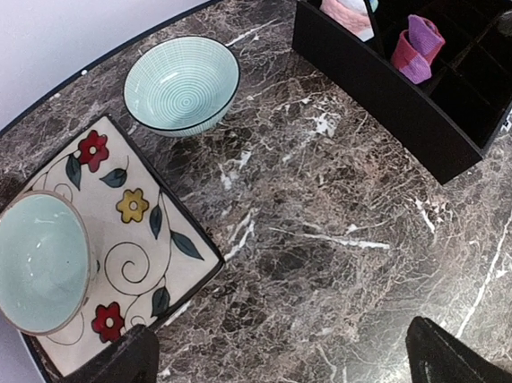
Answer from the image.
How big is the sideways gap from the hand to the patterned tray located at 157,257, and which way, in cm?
Left: 11.0 centimetres.
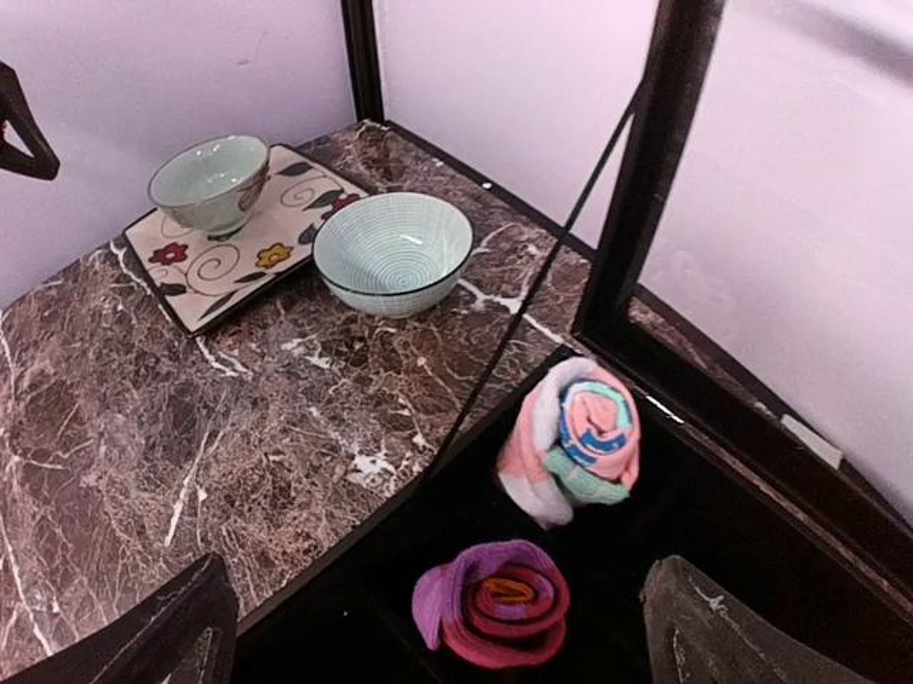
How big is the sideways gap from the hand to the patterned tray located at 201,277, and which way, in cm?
Left: 21.1 centimetres.
